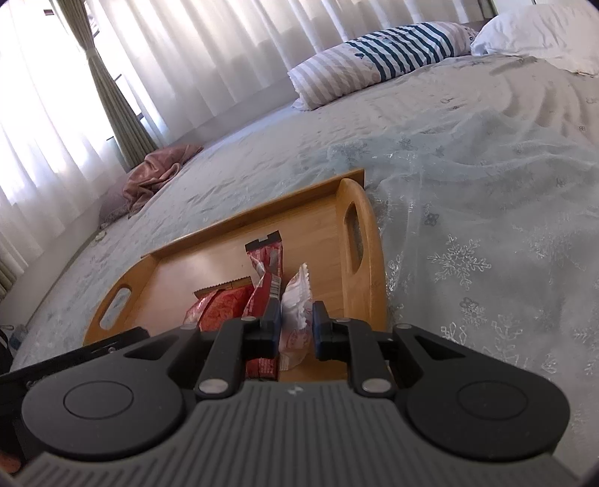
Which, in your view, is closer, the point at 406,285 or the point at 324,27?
the point at 406,285

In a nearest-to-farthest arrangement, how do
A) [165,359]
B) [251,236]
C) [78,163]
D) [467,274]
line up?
[165,359], [467,274], [251,236], [78,163]

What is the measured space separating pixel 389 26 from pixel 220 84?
1018 millimetres

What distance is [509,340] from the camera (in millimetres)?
112

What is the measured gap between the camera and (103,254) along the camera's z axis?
2.321 ft

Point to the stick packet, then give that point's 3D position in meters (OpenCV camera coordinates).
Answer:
(268,259), at (-0.024, 0.018, 0.237)

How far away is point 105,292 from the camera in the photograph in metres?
0.447

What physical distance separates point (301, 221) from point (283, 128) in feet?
2.222

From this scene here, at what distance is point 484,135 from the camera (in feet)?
0.917

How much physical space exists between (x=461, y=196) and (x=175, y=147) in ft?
5.256

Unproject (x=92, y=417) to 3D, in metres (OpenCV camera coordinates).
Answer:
(-0.041, 0.037, 0.036)

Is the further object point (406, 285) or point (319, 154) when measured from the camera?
point (319, 154)

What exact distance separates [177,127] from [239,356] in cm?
182.2

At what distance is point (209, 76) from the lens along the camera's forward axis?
54.44 inches

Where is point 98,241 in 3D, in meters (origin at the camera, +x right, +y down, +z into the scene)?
(-0.844, 0.016, 0.978)

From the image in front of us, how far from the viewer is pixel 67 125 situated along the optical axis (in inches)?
41.03

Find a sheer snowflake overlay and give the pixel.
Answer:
(468, 262)

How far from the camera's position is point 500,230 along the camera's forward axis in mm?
171

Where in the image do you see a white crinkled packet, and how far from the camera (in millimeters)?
[296, 300], 137 millimeters

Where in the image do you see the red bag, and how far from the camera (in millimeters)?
(225, 304), 175 millimeters

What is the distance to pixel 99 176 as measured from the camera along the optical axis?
1.223 meters
